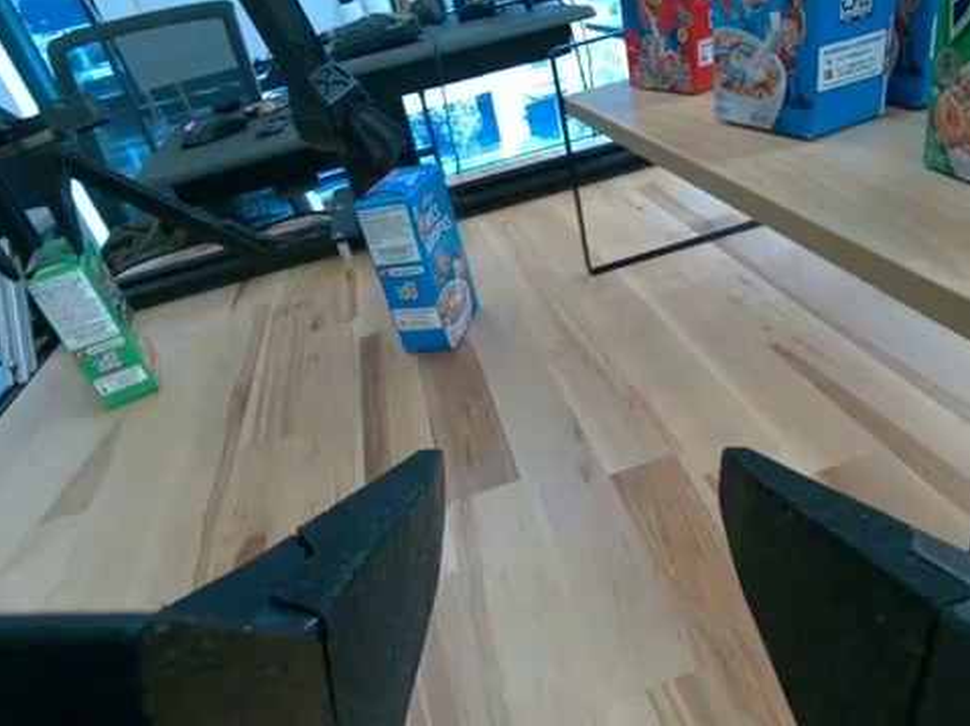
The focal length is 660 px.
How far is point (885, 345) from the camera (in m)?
0.402
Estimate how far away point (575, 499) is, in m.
0.345
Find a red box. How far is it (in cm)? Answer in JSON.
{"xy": [662, 37], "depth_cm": 41.2}
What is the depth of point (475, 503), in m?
0.358
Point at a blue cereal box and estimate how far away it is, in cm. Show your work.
Location: (404, 207)
Edges: (392, 172), (450, 347)
Size in pixels = √((450 − 392)² + (347 − 172)²) = 184 px
Actual size ≈ 13.3 cm
Depth = focal length × actual size / size in pixels = 660 × 13.3 / 184 = 47.7 cm
